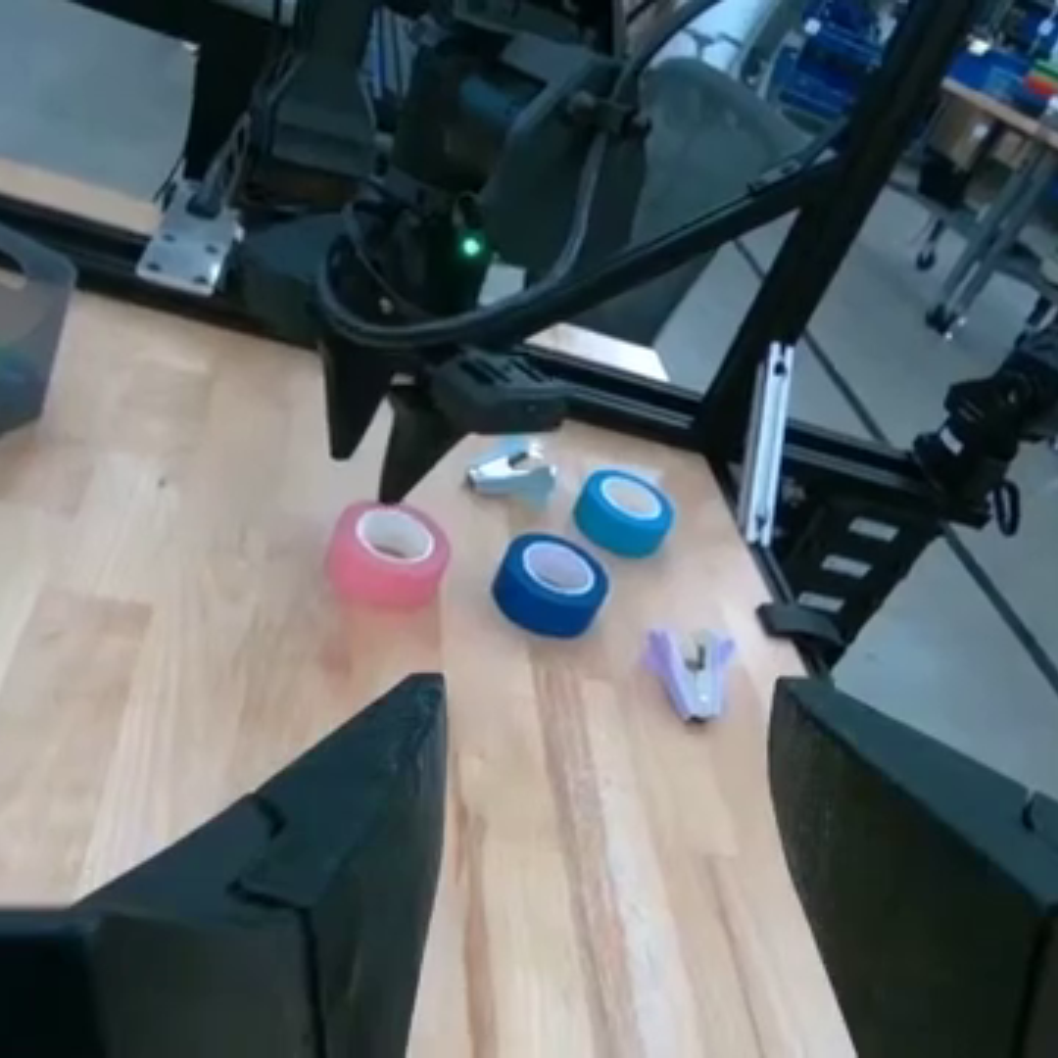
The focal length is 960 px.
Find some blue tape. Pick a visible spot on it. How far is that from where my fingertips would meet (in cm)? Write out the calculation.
Where the fingertips would meet: pixel (601, 705), depth ≈ 11.0 cm
Blue tape: pixel (553, 583), depth ≈ 51.4 cm
Forward = object depth - fingertip depth = 51.4 - 11.0 = 40.4 cm
Right of the fingertips ≈ 1.2 cm
Down from the fingertips ≈ 0.5 cm
Distance = sqrt(forward^2 + right^2 + down^2) = sqrt(40.4^2 + 1.2^2 + 0.5^2) = 40.4 cm
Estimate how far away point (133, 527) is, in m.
0.47
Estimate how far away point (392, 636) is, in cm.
47.5
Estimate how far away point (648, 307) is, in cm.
115.8
